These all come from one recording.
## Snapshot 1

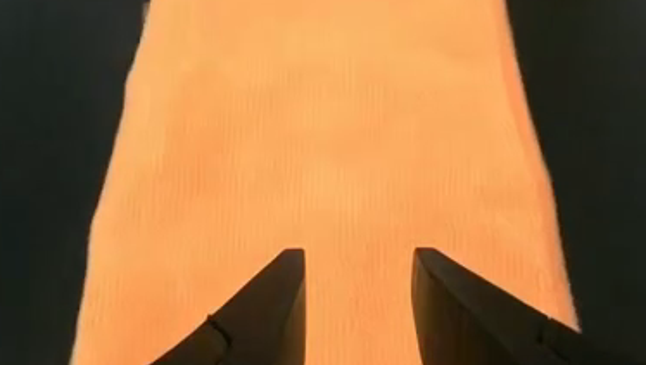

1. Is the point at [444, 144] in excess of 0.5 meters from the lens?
Nope.
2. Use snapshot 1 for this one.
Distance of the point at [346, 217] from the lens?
0.196 meters.
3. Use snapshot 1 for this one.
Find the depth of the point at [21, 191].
0.212 meters.
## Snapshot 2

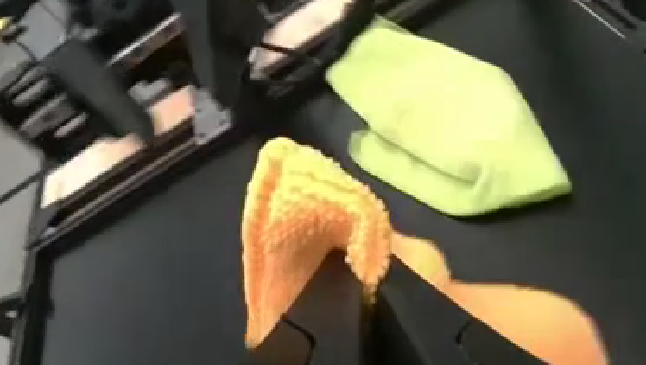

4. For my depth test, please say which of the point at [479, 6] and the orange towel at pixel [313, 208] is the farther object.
The point at [479, 6].
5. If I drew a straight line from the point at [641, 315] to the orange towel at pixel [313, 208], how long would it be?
0.351 meters.
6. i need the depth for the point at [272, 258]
0.106 meters.
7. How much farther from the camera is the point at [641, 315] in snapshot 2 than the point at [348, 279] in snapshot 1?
0.184 meters.
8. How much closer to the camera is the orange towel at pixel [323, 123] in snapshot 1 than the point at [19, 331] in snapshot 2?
0.452 meters.
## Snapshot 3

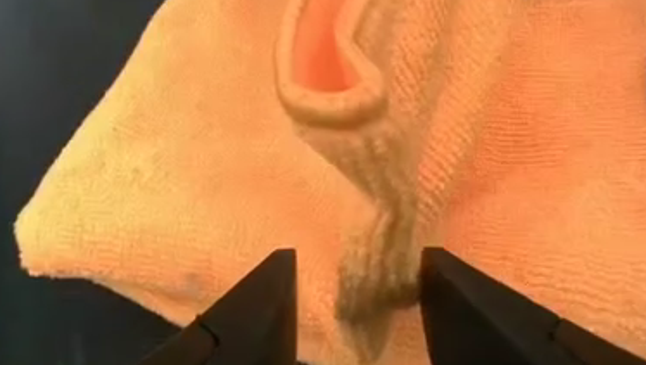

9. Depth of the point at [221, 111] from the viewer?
0.176 meters.
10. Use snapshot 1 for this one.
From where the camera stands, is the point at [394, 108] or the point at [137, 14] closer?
The point at [394, 108].
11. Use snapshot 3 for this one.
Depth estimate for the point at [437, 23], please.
0.127 meters.
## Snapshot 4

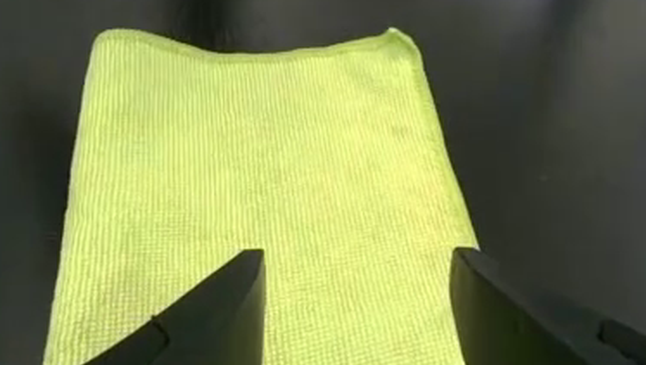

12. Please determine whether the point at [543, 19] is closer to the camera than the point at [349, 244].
Nope.
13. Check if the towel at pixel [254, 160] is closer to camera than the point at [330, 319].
Nope.
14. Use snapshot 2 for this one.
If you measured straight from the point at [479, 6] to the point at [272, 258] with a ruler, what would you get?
0.578 meters.
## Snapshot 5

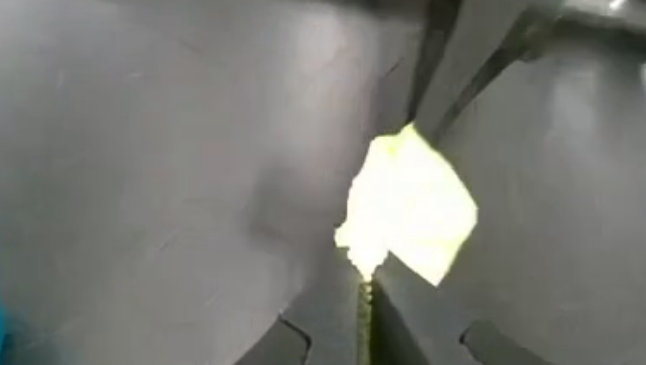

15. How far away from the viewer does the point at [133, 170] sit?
0.280 meters.
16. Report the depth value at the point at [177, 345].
0.225 meters.
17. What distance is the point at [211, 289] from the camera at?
0.242 meters.
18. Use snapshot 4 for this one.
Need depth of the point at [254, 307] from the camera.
0.090 meters.
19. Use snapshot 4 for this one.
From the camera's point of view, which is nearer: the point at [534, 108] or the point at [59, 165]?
The point at [59, 165].
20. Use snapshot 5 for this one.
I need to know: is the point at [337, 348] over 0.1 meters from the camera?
Nope.
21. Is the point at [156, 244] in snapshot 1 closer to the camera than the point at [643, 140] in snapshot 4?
Yep.
